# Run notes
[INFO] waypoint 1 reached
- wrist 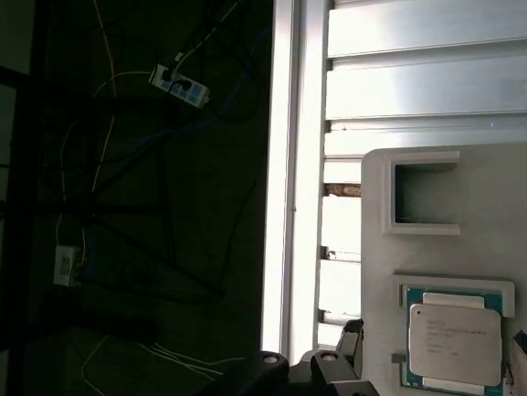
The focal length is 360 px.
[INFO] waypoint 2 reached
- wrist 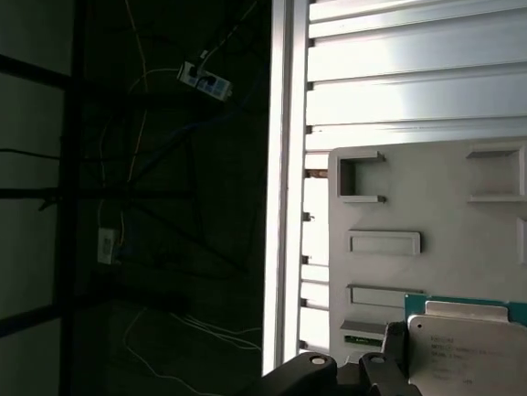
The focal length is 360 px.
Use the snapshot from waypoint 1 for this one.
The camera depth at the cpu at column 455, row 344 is 175 mm.
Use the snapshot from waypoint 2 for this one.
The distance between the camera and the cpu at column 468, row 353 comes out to 130 mm.
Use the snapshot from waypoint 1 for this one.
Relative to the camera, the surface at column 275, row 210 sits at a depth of 219 mm.
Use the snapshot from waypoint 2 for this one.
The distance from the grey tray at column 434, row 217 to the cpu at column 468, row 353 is 156 mm.
